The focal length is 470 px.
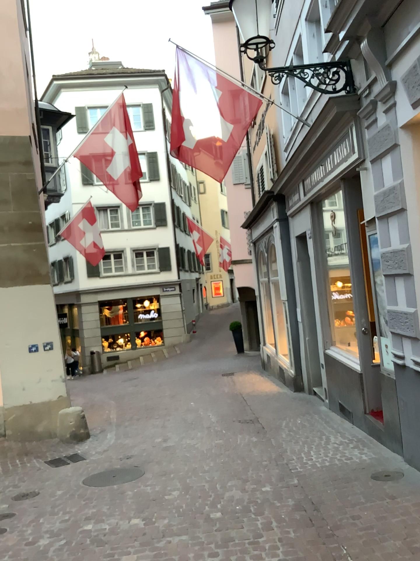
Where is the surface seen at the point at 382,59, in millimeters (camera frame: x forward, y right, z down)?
(4000, 1478, -1827)

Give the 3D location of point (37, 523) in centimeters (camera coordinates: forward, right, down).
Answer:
(398, -145, 211)

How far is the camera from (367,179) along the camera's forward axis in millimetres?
4527

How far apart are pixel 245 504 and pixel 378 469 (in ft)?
4.47

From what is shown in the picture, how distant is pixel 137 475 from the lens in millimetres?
4938

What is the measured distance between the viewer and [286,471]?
15.2 feet

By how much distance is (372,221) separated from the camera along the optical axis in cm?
449

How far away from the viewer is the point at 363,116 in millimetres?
4520

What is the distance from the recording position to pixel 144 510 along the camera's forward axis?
158 inches

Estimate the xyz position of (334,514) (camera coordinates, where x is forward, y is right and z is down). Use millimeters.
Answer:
(3580, 957, 1828)

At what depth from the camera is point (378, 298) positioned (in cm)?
468

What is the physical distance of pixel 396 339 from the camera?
4.43 metres

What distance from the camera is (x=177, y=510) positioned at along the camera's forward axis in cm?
394

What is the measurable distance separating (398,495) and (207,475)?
1816 millimetres
